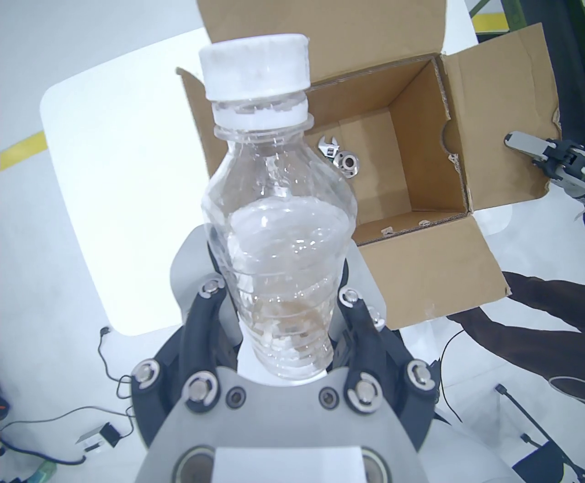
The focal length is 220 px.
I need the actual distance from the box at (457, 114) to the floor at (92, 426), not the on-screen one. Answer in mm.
2117 millimetres.
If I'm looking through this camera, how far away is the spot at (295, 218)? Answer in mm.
86 millimetres.
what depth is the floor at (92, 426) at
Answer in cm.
119.5 centimetres.
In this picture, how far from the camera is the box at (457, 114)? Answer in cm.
29.3 centimetres.
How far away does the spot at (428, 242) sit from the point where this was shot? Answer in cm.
31.1 centimetres.
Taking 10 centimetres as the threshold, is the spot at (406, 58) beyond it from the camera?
Yes.
